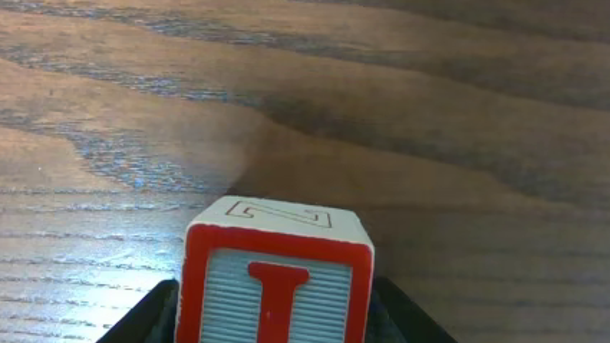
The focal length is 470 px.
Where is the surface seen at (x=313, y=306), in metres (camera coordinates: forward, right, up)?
(0.074, 0.001, -0.021)

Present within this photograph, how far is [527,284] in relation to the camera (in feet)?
0.345

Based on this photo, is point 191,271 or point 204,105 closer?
point 191,271

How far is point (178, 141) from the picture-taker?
10.3cm

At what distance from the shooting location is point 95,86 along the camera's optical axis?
0.102 meters

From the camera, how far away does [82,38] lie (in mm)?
101

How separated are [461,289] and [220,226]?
0.059m

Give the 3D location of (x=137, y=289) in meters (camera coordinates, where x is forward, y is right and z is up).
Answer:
(0.105, -0.039, -0.027)

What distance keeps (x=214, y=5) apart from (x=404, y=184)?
0.188 ft

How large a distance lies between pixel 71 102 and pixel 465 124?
8.8 centimetres

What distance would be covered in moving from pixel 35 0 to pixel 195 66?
0.135ft

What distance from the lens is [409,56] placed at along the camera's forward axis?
3.98 inches

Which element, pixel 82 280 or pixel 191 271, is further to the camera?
pixel 82 280

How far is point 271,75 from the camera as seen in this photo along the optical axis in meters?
0.101

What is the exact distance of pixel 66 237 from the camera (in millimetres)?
104

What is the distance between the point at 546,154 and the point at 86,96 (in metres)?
0.102

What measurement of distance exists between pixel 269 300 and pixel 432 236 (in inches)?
1.78

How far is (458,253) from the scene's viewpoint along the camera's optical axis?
105mm

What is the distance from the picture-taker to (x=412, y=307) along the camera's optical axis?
8.2cm

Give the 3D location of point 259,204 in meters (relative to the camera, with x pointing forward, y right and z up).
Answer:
(0.095, -0.010, -0.007)
